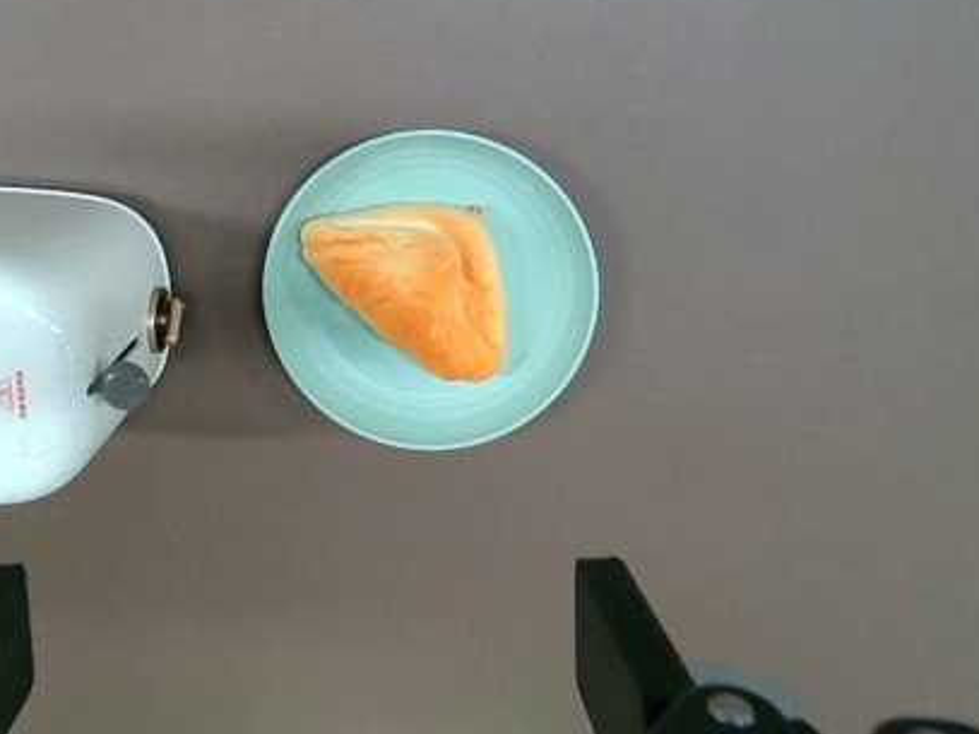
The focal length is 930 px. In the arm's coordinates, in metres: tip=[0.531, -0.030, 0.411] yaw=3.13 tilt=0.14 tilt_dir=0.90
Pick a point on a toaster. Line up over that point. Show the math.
Toaster: at (46, 280)
Where the gripper would land: (412, 164)
Error right in the image ≈ -0.168 m
Error up in the image ≈ -0.032 m
Image right, in the arm's axes = (cos(yaw), sin(yaw)) = (cos(3.13), sin(3.13)) = (-1.000, 0.012)
Image up, in the arm's axes = (-sin(yaw), cos(yaw)) = (-0.012, -1.000)
Move = error right × image right + error up × image up = -0.168 × (-1.000, 0.012) + (-0.032) × (-0.012, -1.000) = (0.168, 0.030) m
New position = tip + move = (0.531, -0.030) + (0.168, 0.030) = (0.699, 0.000) m
Distance to move = √(0.168² + 0.030²) = 0.171 m
Lined up before moving (within 0.02 m)? 0.171 ≥ 0.02, so no
